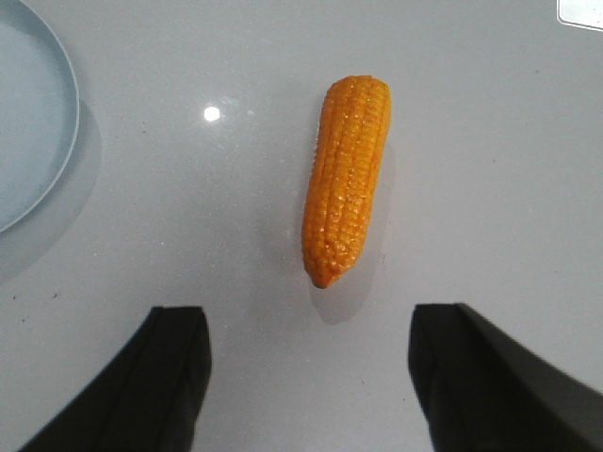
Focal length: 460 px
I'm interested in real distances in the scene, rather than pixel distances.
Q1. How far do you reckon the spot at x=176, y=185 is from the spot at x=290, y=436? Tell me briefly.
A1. Best guess: 0.170 m.

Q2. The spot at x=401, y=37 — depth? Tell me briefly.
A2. That's 0.356 m.

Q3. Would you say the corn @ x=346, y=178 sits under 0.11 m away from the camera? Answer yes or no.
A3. No.

